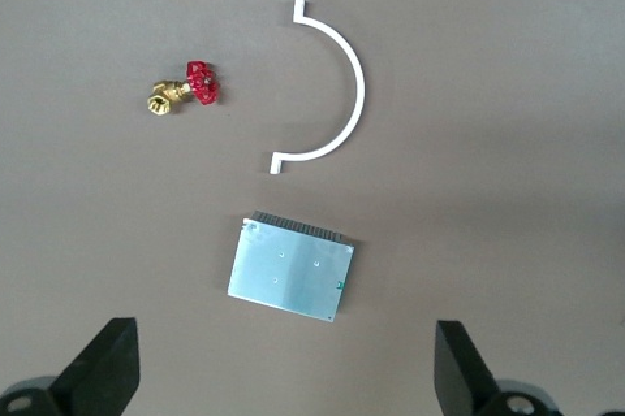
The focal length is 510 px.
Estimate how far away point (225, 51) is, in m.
0.584
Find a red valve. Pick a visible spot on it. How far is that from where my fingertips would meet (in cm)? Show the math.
Where the fingertips would meet: at (286, 348), depth ≈ 16.4 cm
Red valve: at (202, 81), depth ≈ 55.1 cm
Forward = object depth − fingertip depth = 55.1 − 16.4 = 38.7 cm
Right of the fingertips ≈ -11.6 cm
Down from the fingertips ≈ -14.6 cm
Total distance = √(forward² + right² + down²) = √(38.7² + (-11.6)² + (-14.6)²) = 43.0 cm
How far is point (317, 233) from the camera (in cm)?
59.8
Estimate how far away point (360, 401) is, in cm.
65.0
